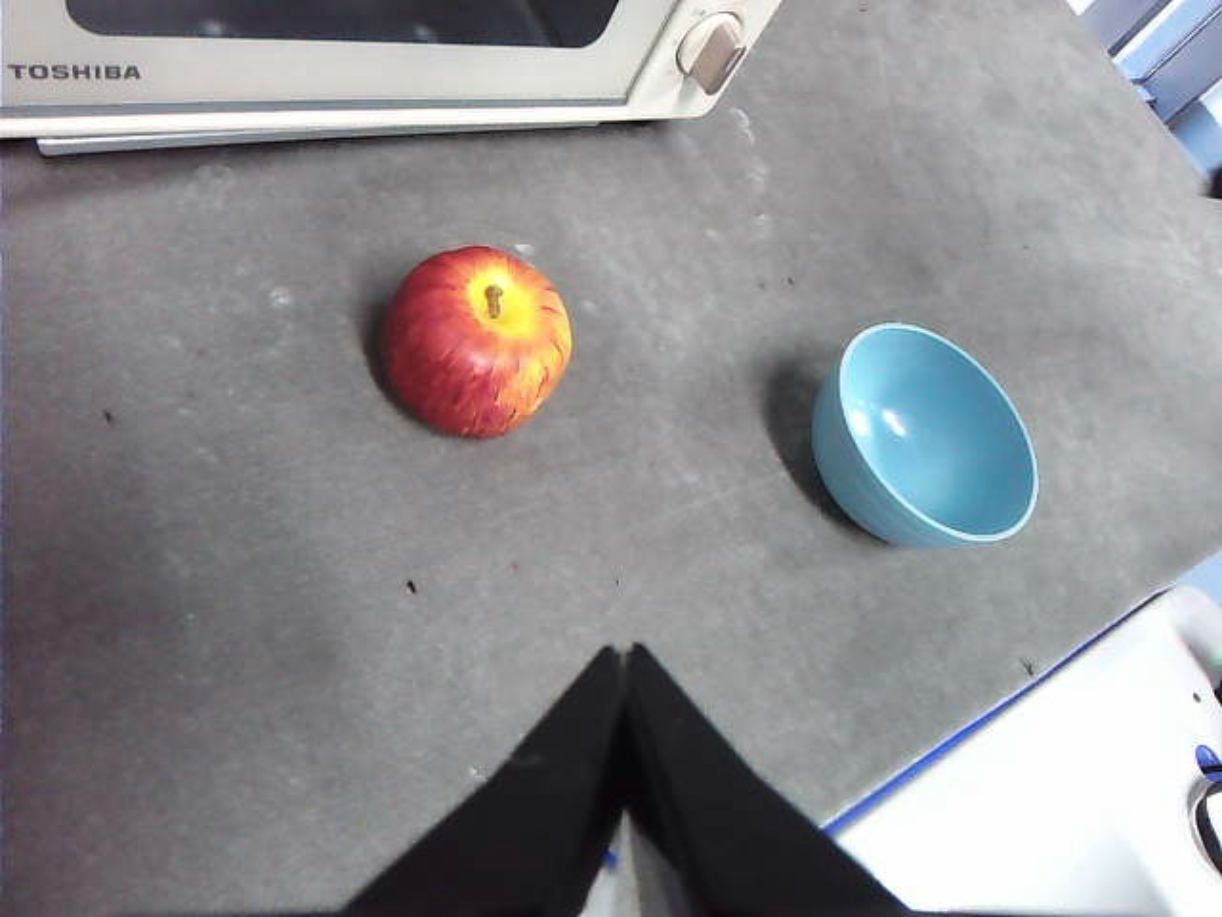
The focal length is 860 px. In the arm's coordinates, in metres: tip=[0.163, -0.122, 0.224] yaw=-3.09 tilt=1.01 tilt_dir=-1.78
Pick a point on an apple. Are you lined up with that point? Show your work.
Apple: pixel (472, 335)
Going straight down, the gripper lands at: (381, 893)
Gap right in the picture ≈ -0.005 m, ignoring height (the point only appears right of the landing spot because of the viewpoint)
Gap up in the picture ≈ 0.186 m
Picture right, in the arm's axes = (cos(yaw), sin(yaw)) = (cos(-3.09), sin(-3.09)) = (-0.999, -0.052)
Picture up, in the arm's axes = (-sin(yaw), cos(yaw)) = (0.052, -0.999)
Move = gap right × picture right + gap up × picture up = -0.005 × (-0.999, -0.052) + 0.186 × (0.052, -0.999) = (0.015, -0.186) m
Target = tip + move = (0.163, -0.122) + (0.015, -0.186) = (0.178, -0.308) m
Distance to move = √(0.015² + (-0.186)²) = 0.187 m
Lined up (within 0.02 m)? 0.187 ≥ 0.02, so no
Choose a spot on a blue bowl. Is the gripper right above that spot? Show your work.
Blue bowl: pixel (923, 444)
Going straight down, the gripper lands at: (381, 893)
Gap right in the picture ≈ 0.261 m
Gap up in the picture ≈ 0.237 m
Picture right, in the arm's axes = (cos(yaw), sin(yaw)) = (cos(-3.09), sin(-3.09)) = (-0.999, -0.052)
Picture up, in the arm's axes = (-sin(yaw), cos(yaw)) = (0.052, -0.999)
Move = gap right × picture right + gap up × picture up = 0.261 × (-0.999, -0.052) + 0.237 × (0.052, -0.999) = (-0.248, -0.250) m
Target = tip + move = (0.163, -0.122) + (-0.248, -0.250) = (-0.085, -0.372) m
Distance to move = √((-0.248)² + (-0.250)²) = 0.352 m
Lined up (within 0.02 m)? 0.352 ≥ 0.02, so no
